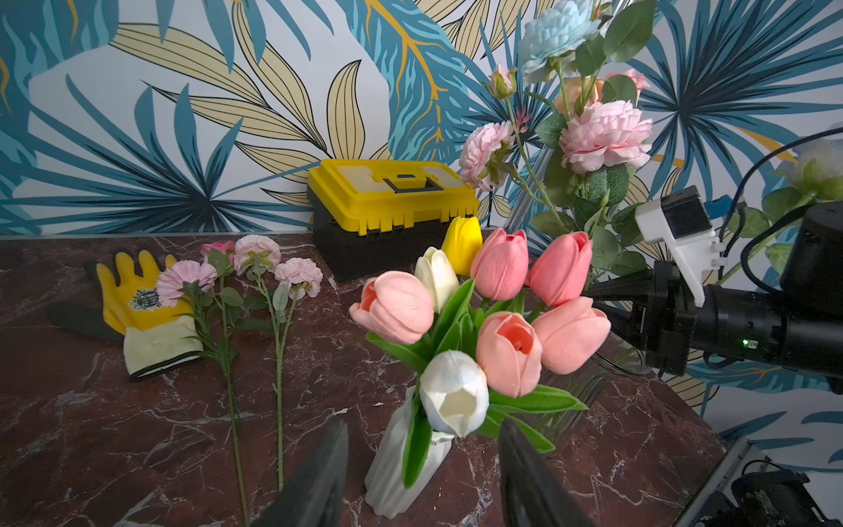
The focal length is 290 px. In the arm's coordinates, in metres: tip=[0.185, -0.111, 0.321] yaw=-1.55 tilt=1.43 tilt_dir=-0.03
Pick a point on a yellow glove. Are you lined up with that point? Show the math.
Yellow glove: pixel (156, 346)
Where the gripper would land if lowered vertically: below the image
Error right in the image ≈ -0.257 m
Error up in the image ≈ 0.204 m
Image right, in the arm's axes = (cos(yaw), sin(yaw)) = (cos(-1.55), sin(-1.55)) = (0.021, -1.000)
Image up, in the arm's axes = (-sin(yaw), cos(yaw)) = (1.000, 0.021)
Move = error right * image right + error up * image up = -0.257 * (0.021, -1.000) + 0.204 * (1.000, 0.021) = (0.199, 0.261) m
Target = tip + move = (0.185, -0.111) + (0.199, 0.261) = (0.384, 0.150) m
Length of the move = sqrt(0.199^2 + 0.261^2) = 0.328 m
Lined up (within 0.02 m)? 0.328 >= 0.02, so no
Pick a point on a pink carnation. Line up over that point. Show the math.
Pink carnation: pixel (604, 136)
Where the gripper would land if lowered vertically: below the image
Error right in the image ≈ 0.154 m
Error up in the image ≈ 0.238 m
Image right, in the arm's axes = (cos(yaw), sin(yaw)) = (cos(-1.55), sin(-1.55)) = (0.021, -1.000)
Image up, in the arm's axes = (-sin(yaw), cos(yaw)) = (1.000, 0.021)
Move = error right * image right + error up * image up = 0.154 * (0.021, -1.000) + 0.238 * (1.000, 0.021) = (0.241, -0.149) m
Target = tip + move = (0.185, -0.111) + (0.241, -0.149) = (0.426, -0.260) m
Length of the move = sqrt(0.241^2 + (-0.149)^2) = 0.283 m
Lined up already (within 0.02 m)? 0.283 >= 0.02, so no
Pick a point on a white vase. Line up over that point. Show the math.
White vase: pixel (390, 498)
Where the gripper would land if lowered vertically: below the image
Error right in the image ≈ 0.056 m
Error up in the image ≈ 0.069 m
Image right, in the arm's axes = (cos(yaw), sin(yaw)) = (cos(-1.55), sin(-1.55)) = (0.021, -1.000)
Image up, in the arm's axes = (-sin(yaw), cos(yaw)) = (1.000, 0.021)
Move = error right * image right + error up * image up = 0.056 * (0.021, -1.000) + 0.069 * (1.000, 0.021) = (0.070, -0.055) m
Target = tip + move = (0.185, -0.111) + (0.070, -0.055) = (0.255, -0.166) m
Length of the move = sqrt(0.070^2 + (-0.055)^2) = 0.089 m
Lined up already (within 0.02 m)? 0.089 >= 0.02, so no
